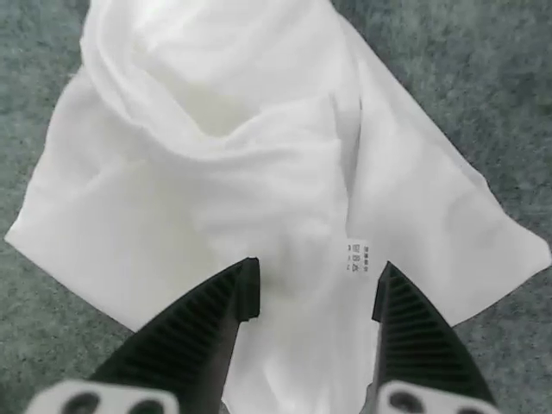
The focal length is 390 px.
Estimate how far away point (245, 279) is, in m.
0.12
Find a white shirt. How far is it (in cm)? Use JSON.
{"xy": [216, 172], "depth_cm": 12.8}
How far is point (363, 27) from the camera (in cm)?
13.8
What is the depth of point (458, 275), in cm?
14.3
